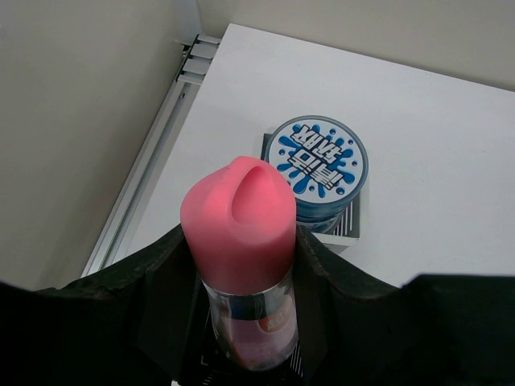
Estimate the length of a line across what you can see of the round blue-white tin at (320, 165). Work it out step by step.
Real size ~ 6.5 cm
Endpoints: (296, 118), (343, 209)
Size in the image = sqrt((343 - 296)**2 + (209 - 118)**2) = 102 px
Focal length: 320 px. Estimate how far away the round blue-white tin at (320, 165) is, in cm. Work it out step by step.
Distance = focal length * real size / size in the image = 320 * 6.5 / 102 = 20.4 cm
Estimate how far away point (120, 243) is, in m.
0.328
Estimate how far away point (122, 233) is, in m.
0.333
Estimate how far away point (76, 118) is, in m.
0.273
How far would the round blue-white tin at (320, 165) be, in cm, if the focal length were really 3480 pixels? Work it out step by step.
Distance = focal length * real size / size in the image = 3480 * 6.5 / 102 = 221.8 cm
